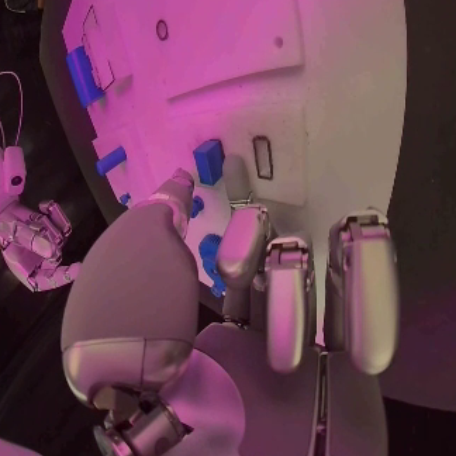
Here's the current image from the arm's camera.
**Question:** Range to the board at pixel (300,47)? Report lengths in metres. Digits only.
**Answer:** 0.079

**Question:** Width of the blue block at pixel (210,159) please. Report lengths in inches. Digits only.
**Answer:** 0.8

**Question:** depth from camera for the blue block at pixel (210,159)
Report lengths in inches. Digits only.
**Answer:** 5.2

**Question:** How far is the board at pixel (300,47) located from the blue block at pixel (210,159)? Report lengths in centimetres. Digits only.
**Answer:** 8.1

